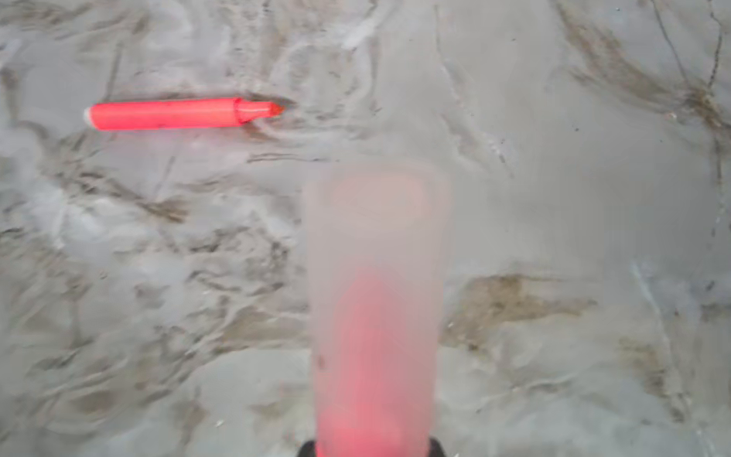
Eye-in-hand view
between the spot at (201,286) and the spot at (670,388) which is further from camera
the spot at (201,286)

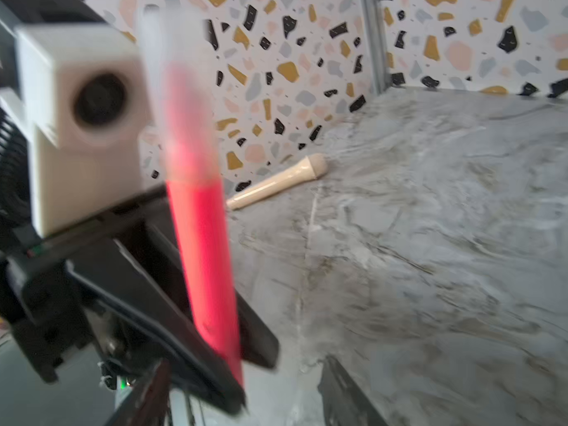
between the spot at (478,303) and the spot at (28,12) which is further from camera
the spot at (478,303)

